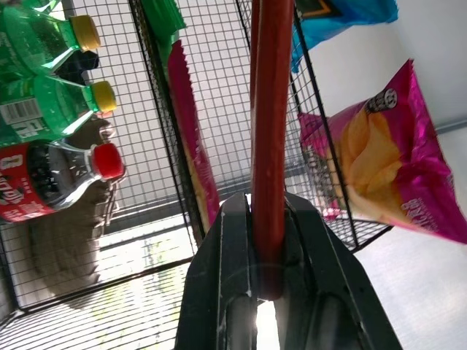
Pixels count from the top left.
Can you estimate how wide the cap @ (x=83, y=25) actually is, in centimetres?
Close to 1.9 cm.
